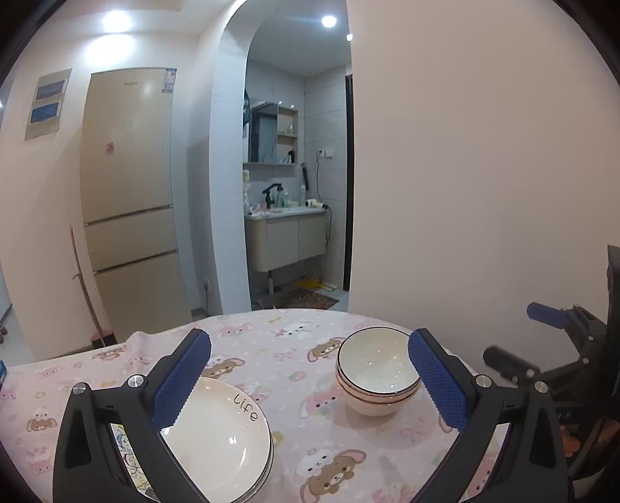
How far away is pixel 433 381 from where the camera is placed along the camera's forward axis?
0.261 ft

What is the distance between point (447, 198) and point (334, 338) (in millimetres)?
400

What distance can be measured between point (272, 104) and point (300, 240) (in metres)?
1.30

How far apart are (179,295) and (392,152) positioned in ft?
4.12

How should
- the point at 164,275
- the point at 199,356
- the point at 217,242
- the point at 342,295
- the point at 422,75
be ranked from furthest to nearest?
the point at 342,295 > the point at 217,242 > the point at 164,275 > the point at 422,75 > the point at 199,356

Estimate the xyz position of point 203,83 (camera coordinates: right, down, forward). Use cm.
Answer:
(-72.0, -119.7, 115.1)

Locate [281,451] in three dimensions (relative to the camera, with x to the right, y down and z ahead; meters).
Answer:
(-0.036, 0.235, 0.223)

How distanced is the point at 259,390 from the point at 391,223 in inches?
19.38

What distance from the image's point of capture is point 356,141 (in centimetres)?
59.4

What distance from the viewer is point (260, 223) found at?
162.2 cm

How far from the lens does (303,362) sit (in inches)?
15.67

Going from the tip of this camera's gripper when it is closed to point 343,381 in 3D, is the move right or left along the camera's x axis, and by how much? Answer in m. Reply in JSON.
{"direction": "right", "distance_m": 0.041}

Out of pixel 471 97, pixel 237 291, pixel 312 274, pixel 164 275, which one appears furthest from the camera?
pixel 312 274

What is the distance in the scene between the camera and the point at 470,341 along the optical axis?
19.01 inches

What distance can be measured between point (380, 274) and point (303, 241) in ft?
4.42

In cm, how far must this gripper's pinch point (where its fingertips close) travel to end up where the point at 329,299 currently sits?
208.6

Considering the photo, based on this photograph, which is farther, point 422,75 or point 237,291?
point 237,291

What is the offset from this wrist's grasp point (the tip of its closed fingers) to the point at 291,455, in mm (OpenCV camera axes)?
(-22, 202, 86)

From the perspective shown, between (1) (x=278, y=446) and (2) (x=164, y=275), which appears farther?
(2) (x=164, y=275)

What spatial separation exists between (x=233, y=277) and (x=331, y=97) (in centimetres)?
186.8

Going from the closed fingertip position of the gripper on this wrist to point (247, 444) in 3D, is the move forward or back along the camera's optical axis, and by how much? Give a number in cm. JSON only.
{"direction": "forward", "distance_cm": 8.6}

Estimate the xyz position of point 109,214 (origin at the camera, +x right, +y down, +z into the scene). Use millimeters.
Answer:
(-974, -228, 831)

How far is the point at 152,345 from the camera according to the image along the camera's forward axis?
40.0 cm

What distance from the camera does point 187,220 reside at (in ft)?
5.37

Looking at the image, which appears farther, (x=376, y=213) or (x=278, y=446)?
(x=376, y=213)

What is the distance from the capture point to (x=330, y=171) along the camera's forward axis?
2121 mm

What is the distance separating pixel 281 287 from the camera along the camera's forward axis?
2425 mm
